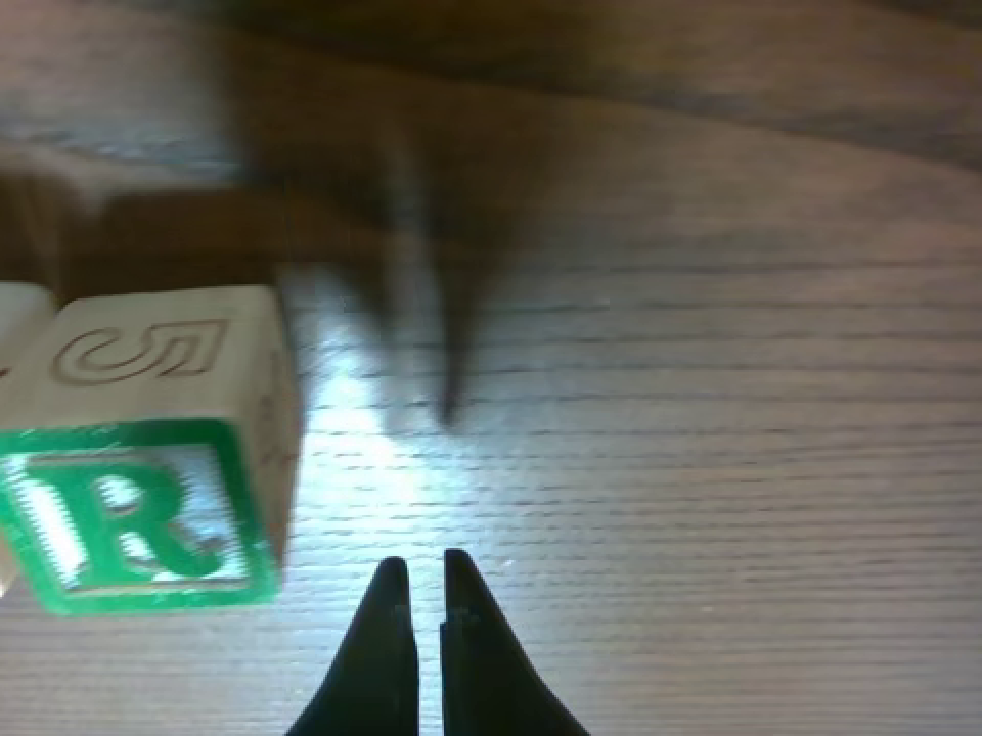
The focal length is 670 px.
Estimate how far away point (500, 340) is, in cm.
9.8
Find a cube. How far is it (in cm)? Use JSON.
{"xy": [134, 446], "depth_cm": 6.9}
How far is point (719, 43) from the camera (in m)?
0.08
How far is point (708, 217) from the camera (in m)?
0.09
